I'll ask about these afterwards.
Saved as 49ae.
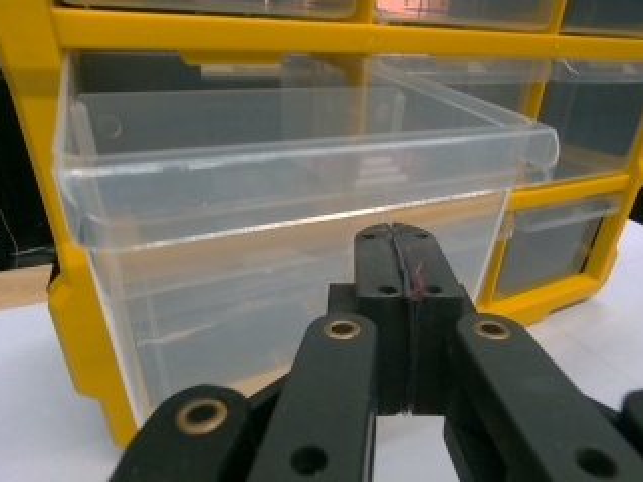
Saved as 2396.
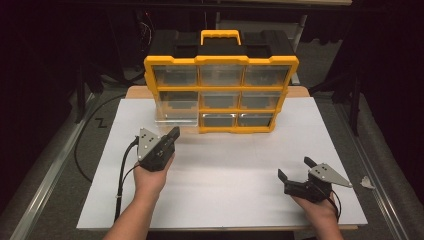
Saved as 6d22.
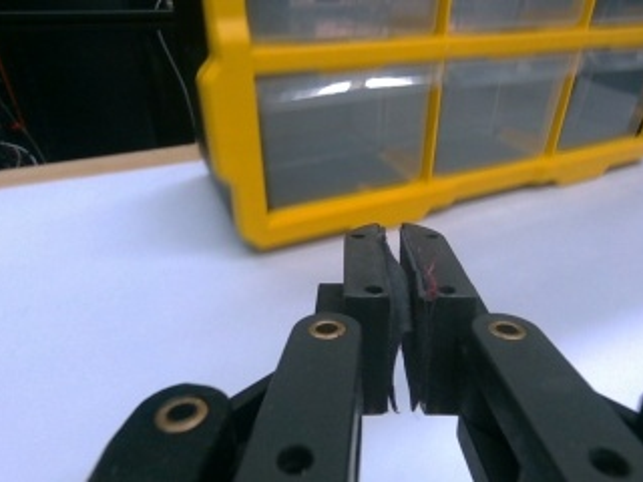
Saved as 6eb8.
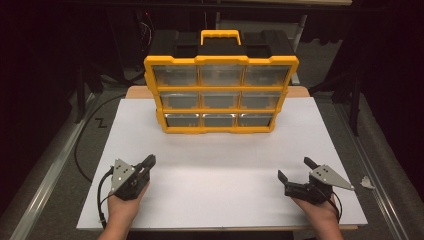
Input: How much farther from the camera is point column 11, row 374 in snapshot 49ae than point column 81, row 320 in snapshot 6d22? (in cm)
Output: 6.1 centimetres
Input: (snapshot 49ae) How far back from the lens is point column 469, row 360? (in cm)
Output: About 6.8 centimetres
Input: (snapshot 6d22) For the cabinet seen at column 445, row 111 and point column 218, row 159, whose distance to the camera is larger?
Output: The cabinet seen at column 445, row 111
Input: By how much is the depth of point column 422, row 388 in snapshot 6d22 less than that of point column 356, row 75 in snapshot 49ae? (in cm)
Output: 11.9 centimetres
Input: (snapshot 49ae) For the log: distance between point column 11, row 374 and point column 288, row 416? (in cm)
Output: About 31.7 centimetres
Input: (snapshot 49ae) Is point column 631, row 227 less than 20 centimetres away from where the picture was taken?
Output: Nope
